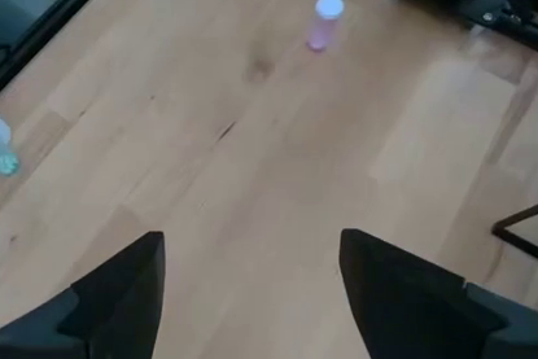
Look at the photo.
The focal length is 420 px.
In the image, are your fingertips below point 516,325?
no
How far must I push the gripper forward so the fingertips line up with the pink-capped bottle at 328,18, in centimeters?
36.2 cm
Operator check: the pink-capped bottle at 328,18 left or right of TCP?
right
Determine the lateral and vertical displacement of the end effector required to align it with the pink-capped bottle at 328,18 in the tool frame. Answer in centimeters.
10.0 cm to the right / 6.2 cm up
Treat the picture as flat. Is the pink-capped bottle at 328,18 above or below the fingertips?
above
